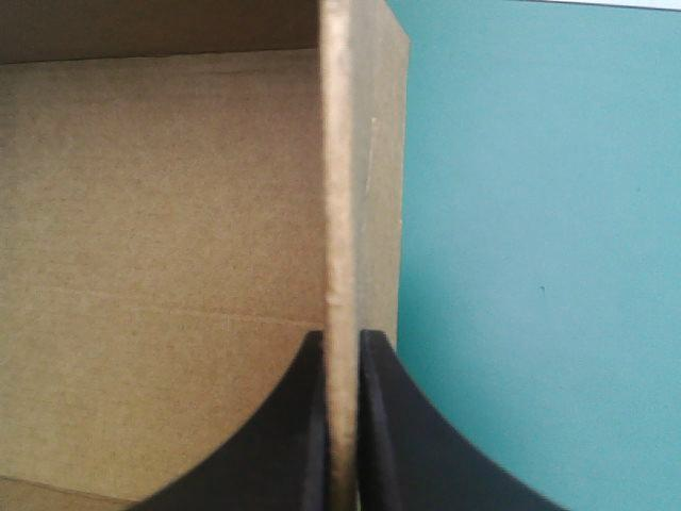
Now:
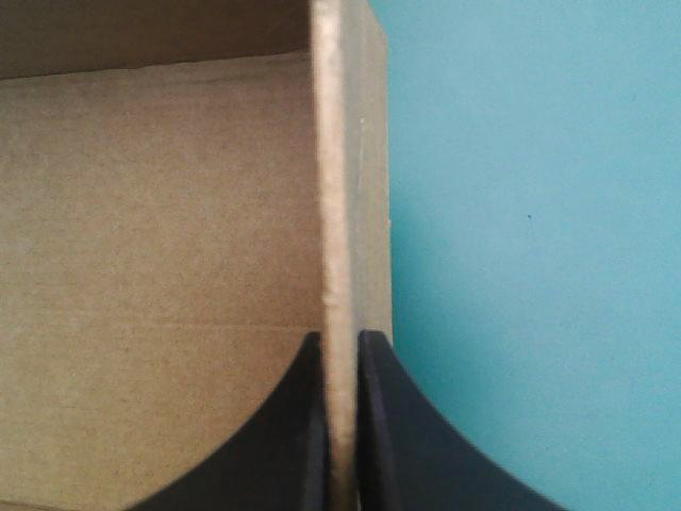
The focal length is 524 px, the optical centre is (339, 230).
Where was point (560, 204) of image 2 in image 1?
[571, 279]
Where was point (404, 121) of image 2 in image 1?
[435, 198]
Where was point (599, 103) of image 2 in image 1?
[608, 193]
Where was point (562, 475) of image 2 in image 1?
out of view
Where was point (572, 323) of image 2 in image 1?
[581, 388]
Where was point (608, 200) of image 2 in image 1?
[615, 278]
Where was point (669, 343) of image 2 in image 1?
[670, 413]
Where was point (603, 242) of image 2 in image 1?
[611, 316]
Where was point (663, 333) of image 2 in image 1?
[665, 404]
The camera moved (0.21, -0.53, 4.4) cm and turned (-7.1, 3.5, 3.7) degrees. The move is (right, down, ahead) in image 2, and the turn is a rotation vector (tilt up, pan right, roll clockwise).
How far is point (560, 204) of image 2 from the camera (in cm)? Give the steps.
In image 1: (571, 279)
Lens distortion: small
Corrected for the turn = (571, 279) rotated by (7.1, -3.5, -3.7) degrees = (534, 200)
Shift in x = 534 − 560 = -26 px
Pixels from centre = 534 − 339 = 195 px
Depth = (focal length × move right − pixels from centre × move ahead) / shift = (524 × 0.21 − 195 × 4.4) / (-26) = (110.04 − 858) / (-26) = -747.96 / (-26) = 28.8 cm
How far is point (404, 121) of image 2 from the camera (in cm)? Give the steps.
In image 1: (435, 198)
Lens distortion: small
Corrected for the turn = (435, 198) rotated by (7.1, -3.5, -3.7) degrees = (399, 127)
Shift in y = 127 − 121 = 6 px, too small to triangulate
Estimated depth ≈ 31.6 cm
